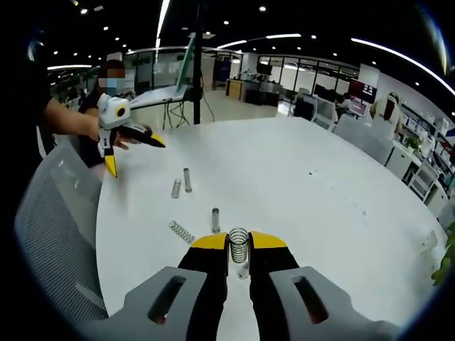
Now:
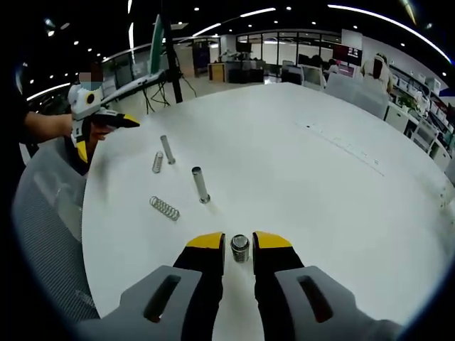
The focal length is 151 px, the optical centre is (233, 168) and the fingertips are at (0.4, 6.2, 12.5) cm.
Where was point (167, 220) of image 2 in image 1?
[182, 242]
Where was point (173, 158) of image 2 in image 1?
[190, 188]
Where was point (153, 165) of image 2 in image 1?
[173, 191]
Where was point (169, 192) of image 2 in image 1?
[185, 218]
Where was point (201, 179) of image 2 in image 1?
[217, 218]
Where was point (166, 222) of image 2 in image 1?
[181, 244]
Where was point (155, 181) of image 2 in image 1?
[173, 205]
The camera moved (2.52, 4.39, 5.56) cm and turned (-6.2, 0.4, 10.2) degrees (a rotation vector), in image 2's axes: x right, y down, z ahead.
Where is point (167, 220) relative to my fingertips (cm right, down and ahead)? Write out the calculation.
In image 1: (182, 242)
Lens distortion: too large to triangulate
Depth by eye: about 18.7 cm
Right of the camera: about -9.2 cm
Down from the camera: about 7.3 cm
From the fingertips = (right, down, depth) - fingertips = (-9.2, 7.3, 18.7) - (0.4, 6.2, 12.5) = (-9.6, 1.1, 6.2) cm
Between the fingers? no
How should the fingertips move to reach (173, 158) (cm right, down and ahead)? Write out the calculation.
In image 1: (190, 188)
Lens distortion: small
With the camera's turn undone = (190, 188) rotated by (6.2, -0.4, -10.2) degrees = (192, 179)
Disparity in y = 179 - 158 = 21 px
Pixels from centre = 179 - 168 = 11 px
Depth = (focal length * move down - pixels from centre * move ahead) / disparity = (151 * 4.39 - 11 * 5.56) / 21 = (662.89 - 61.16) / 21 = 601.73 / 21 = 28.7 cm
Right of the camera: about -11.9 cm
Down from the camera: about -1.9 cm
From the fingertips = (right, down, depth) - fingertips = (-11.9, -1.9, 28.7) - (0.4, 6.2, 12.5) = (-12.3, -8.1, 16.2) cm
Between the fingers? no
